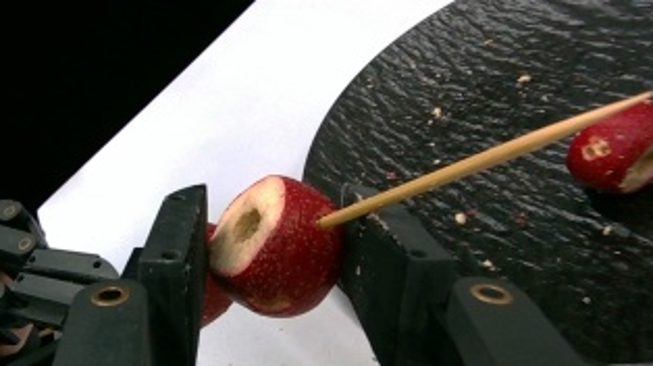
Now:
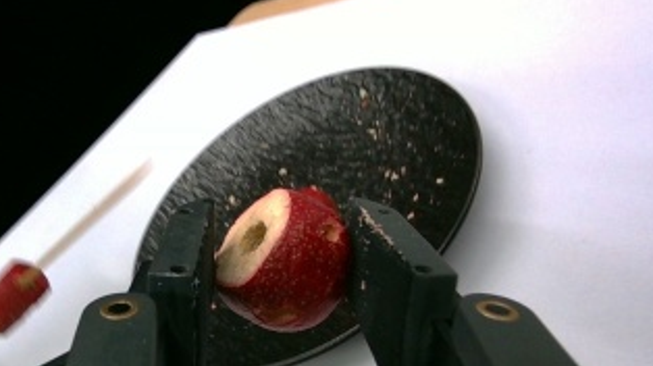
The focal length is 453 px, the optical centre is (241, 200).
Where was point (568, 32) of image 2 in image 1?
out of view
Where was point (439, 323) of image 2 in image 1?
on the gripper
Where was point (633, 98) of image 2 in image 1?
out of view
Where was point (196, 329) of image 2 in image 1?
on the gripper
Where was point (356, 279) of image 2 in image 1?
on the gripper
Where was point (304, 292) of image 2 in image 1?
on the gripper
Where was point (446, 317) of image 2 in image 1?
on the gripper
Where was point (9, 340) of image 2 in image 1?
[129, 247]
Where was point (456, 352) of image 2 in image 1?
on the gripper
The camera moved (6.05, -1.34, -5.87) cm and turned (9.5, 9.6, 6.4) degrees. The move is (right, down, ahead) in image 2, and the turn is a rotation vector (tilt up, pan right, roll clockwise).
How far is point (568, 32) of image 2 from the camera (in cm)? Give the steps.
Match in image 1: out of view, so can't triangulate
Depth ~ 23.6 cm
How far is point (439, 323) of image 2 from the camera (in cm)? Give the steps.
Match in image 1: it moves with the camera, so can't triangulate
Depth ~ 7.1 cm
